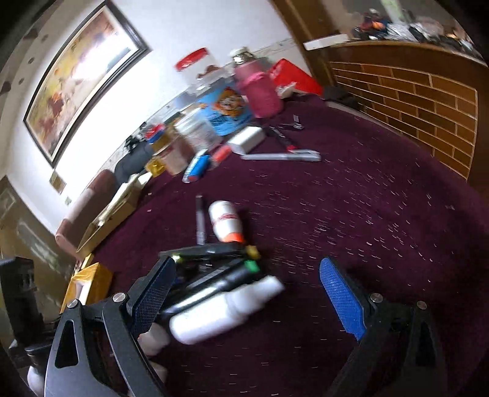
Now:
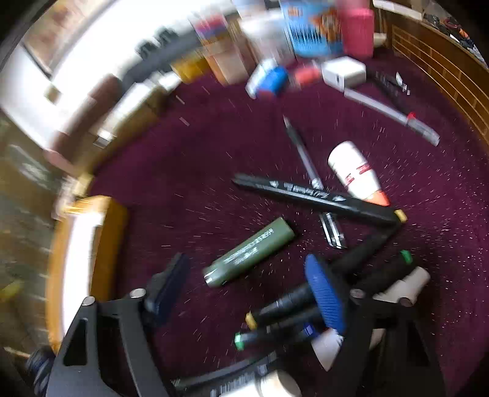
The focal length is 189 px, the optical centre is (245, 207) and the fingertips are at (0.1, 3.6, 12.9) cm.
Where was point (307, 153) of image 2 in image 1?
[203, 215]
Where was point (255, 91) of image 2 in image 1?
[187, 177]
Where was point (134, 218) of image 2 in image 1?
[115, 279]
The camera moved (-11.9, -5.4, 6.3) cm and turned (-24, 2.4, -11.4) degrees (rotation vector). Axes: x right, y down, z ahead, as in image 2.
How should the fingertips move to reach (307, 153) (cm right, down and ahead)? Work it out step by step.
In image 1: (203, 215)
Lens distortion: small
Without the rotation = (203, 215) rotated by (24, -2.4, 11.4) degrees = (198, 122)
Shift in x = 198 − 307 = -109 px
Pixels from centre = 198 − 245 = -47 px
Depth = (focal length × move right − pixels from centre × move ahead) ÷ shift = (189 × (-11.9) − (-47) × 6.3) ÷ (-109) = (-2249.1 − (-296.1)) ÷ (-109) = -1953 ÷ (-109) = 17.9 cm
Right of the camera ≈ 6.3 cm
Down from the camera ≈ -5.5 cm
From the fingertips = (right, down, depth) − fingertips = (6.3, -5.5, 17.9) − (0.1, 3.6, 12.9) = (6.2, -9.1, 5.0) cm
Between the fingers? no
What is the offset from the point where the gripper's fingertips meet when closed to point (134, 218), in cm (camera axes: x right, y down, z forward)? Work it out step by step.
In image 1: (115, 279)
Lens distortion: too large to triangulate
Depth ≈ 22.9 cm
Right of the camera ≈ -15.4 cm
Down from the camera ≈ 1.6 cm
From the fingertips = (right, down, depth) − fingertips = (-15.4, 1.6, 22.9) − (0.1, 3.6, 12.9) = (-15.5, -2.0, 10.0) cm
Between the fingers? no
